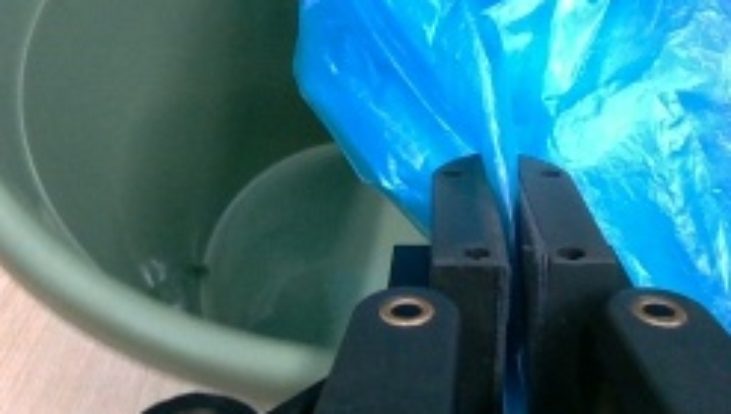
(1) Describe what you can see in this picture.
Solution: A black two-fingered gripper is holding a crinkled sheet of shiny plastic beside a round, open container that stands on a wooden-looking surface.
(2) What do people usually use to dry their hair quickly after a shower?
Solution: A hair dryer
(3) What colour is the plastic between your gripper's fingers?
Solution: The plastic is bright blue.
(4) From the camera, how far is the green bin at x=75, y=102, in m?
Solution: 0.206 m
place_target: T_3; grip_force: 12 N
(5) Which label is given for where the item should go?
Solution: T_3
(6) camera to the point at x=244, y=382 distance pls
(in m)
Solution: 0.096 m
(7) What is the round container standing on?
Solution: A light wood-like surface
